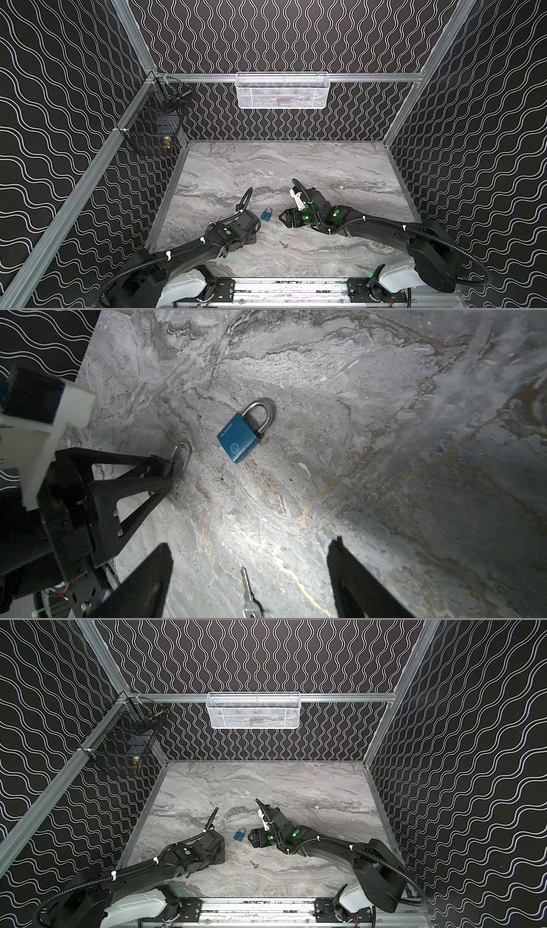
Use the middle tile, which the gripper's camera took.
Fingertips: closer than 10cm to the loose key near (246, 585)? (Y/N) N.
